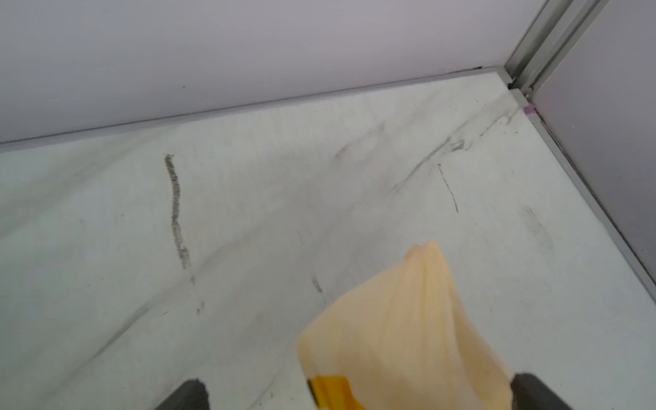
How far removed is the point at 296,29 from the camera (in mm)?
222

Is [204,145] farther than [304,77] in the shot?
No

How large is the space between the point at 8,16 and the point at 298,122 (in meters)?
0.150

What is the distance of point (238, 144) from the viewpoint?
0.747ft

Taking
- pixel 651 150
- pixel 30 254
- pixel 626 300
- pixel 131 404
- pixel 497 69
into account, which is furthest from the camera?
pixel 497 69

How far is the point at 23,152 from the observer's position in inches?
8.21

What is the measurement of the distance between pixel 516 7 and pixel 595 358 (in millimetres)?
251

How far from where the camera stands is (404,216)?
218 mm

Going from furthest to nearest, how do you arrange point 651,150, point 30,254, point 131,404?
point 651,150
point 30,254
point 131,404

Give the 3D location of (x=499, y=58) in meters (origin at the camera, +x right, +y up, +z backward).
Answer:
(0.167, 0.133, -0.314)

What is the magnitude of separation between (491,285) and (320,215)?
0.373 feet

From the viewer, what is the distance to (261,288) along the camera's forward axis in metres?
0.188

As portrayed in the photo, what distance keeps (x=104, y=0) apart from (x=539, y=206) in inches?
11.31

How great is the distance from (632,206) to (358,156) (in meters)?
0.244

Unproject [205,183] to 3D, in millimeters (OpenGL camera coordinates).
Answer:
(-73, 12, -212)

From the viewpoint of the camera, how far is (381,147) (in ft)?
0.791

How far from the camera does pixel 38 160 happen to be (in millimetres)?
207

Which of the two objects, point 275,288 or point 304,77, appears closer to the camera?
point 275,288

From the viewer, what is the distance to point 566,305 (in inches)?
8.05

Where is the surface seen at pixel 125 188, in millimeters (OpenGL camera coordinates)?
(-115, 9, -205)

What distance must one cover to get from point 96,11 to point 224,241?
126 mm

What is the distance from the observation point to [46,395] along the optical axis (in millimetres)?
158

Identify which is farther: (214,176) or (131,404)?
(214,176)
